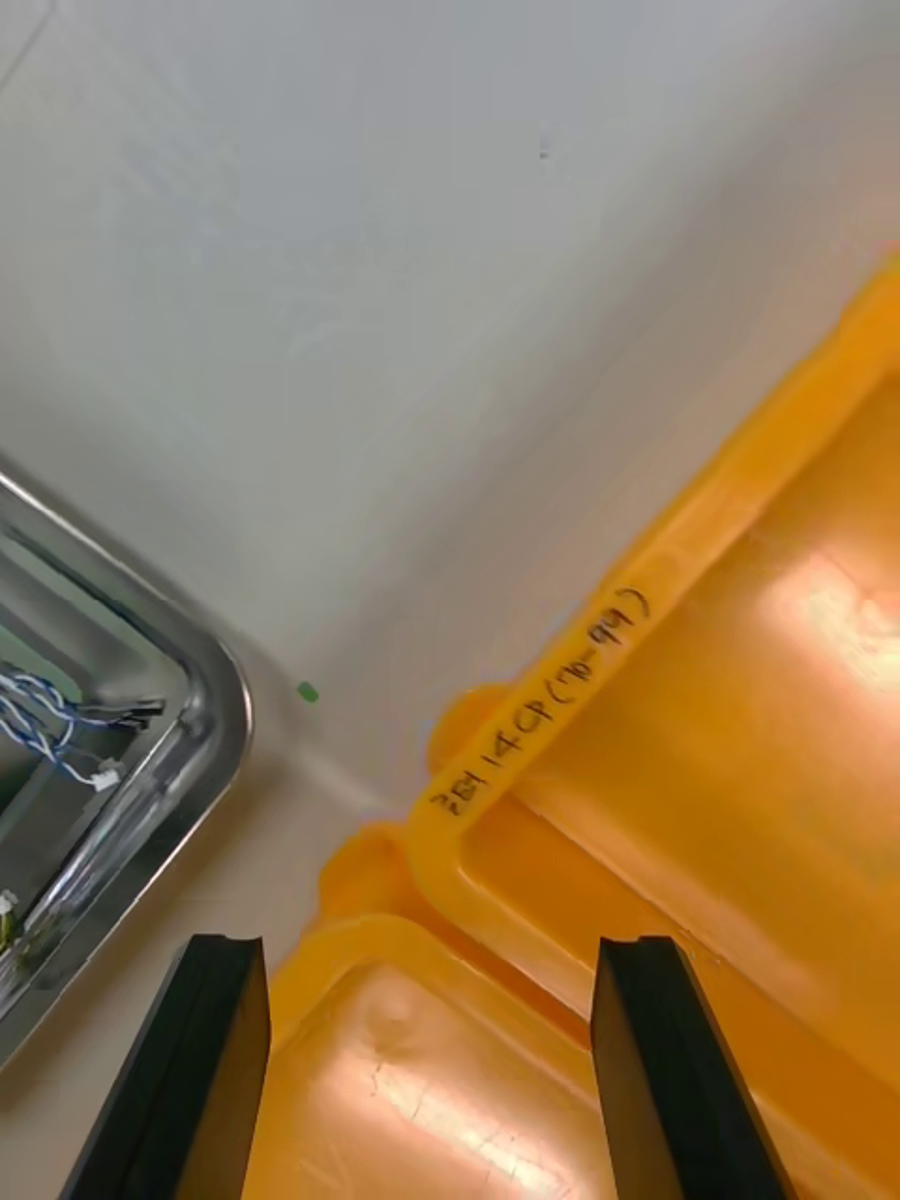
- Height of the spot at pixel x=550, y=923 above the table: 6 centimetres
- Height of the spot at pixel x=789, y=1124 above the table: 7 centimetres
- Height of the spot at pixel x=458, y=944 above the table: 7 centimetres
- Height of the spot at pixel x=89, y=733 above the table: 0 centimetres
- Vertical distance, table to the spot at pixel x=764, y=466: 7 centimetres
